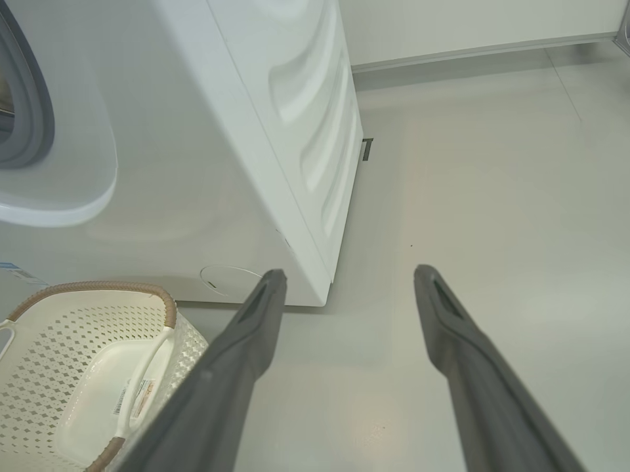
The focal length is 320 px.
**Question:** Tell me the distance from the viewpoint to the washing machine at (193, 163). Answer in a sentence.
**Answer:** The range from the camera to the washing machine at (193, 163) is 28.5 cm.

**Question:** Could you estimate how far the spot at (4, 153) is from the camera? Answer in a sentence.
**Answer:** By my estimate, the spot at (4, 153) is 36.8 cm from the camera.

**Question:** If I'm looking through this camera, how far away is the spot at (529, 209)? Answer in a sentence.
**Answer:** The depth of the spot at (529, 209) is 50.5 cm.

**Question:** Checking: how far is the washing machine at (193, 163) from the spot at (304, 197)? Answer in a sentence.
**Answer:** The Euclidean distance from the washing machine at (193, 163) to the spot at (304, 197) measures 13.6 cm.

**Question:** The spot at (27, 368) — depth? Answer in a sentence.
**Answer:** From the lens, the spot at (27, 368) is about 49.0 cm away.

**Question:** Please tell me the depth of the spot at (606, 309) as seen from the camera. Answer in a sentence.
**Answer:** The spot at (606, 309) lies at roughly 37.4 cm from the camera.

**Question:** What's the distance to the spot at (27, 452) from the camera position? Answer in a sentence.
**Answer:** The camera is separated from the spot at (27, 452) by 45.1 cm.

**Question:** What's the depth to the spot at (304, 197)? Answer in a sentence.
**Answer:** The camera sees the spot at (304, 197) at a depth of 38.7 cm.

